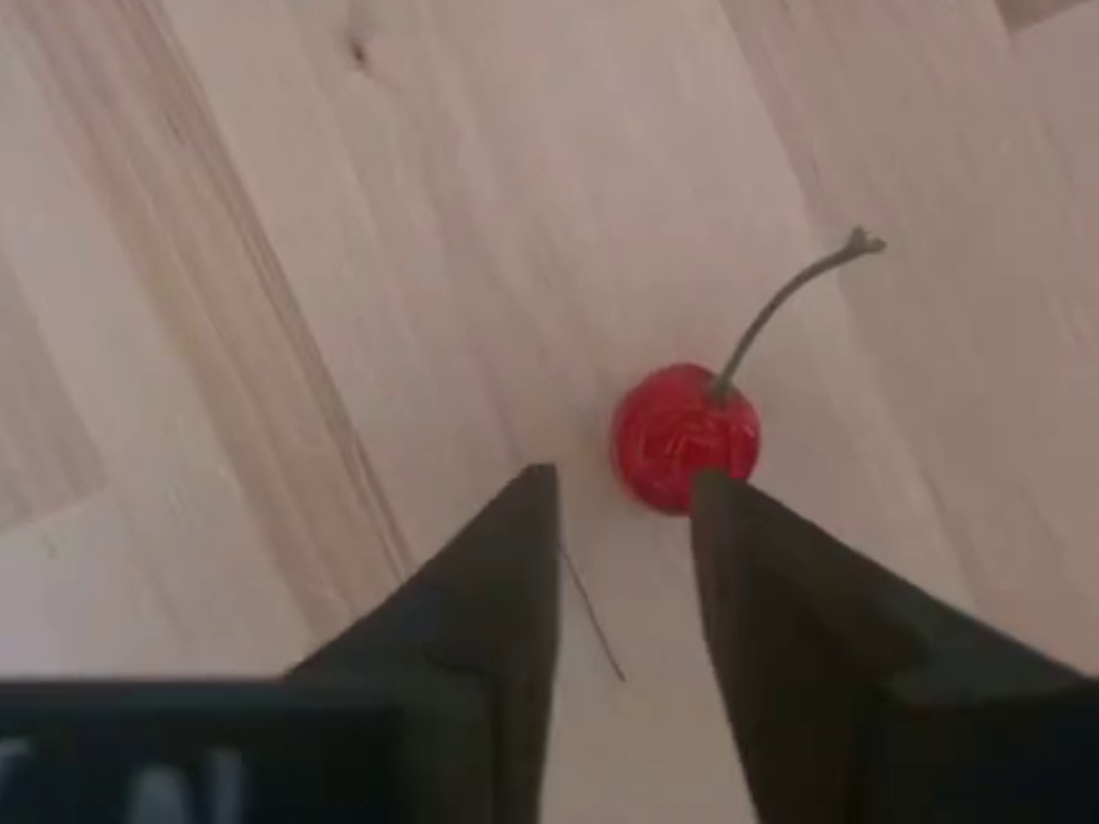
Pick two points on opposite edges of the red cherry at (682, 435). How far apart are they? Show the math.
True span: about 2.6 cm
Edge pixels: (618, 473), (743, 399)
Apparent span = sqrt((743 - 618)^2 + (473 - 399)^2) = 145 px
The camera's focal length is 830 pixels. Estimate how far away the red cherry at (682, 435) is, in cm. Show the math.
Depth = focal length * true span / apparent span = 830 * 2.6 / 145 = 14.9 cm
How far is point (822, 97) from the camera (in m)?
0.15
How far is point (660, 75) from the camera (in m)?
0.15
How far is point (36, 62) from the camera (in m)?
0.16
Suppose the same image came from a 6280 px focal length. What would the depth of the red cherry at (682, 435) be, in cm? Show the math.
Depth = focal length * true span / apparent span = 6280 * 2.6 / 145 = 112.6 cm
